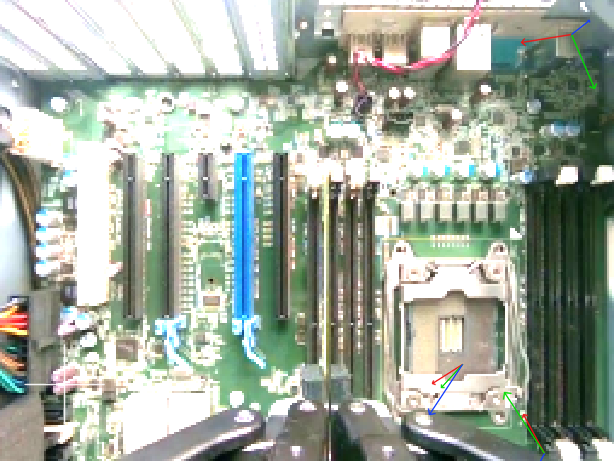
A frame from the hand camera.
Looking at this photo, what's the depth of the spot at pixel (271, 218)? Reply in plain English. In this image, the depth of the spot at pixel (271, 218) is roughly 215 mm.
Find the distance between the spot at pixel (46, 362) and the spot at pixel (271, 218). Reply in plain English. The vector from the spot at pixel (46, 362) to the spot at pixel (271, 218) has a length of 142 mm.
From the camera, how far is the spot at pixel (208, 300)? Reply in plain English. The spot at pixel (208, 300) has a depth from the camera of 213 mm.
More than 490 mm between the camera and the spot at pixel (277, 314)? No.
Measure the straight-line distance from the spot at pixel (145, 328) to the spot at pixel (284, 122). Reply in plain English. The real-world distance between the spot at pixel (145, 328) and the spot at pixel (284, 122) is approximately 141 mm.
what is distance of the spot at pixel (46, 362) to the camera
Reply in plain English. The camera is separated from the spot at pixel (46, 362) by 199 mm.
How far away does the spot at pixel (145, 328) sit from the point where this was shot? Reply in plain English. Seen from the camera, the spot at pixel (145, 328) lies at a depth of 213 mm.
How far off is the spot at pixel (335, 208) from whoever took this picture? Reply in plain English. The photo places the spot at pixel (335, 208) at a depth of 213 mm.
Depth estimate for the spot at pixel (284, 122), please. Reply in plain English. The distance from the camera to the spot at pixel (284, 122) comes out to 216 mm.
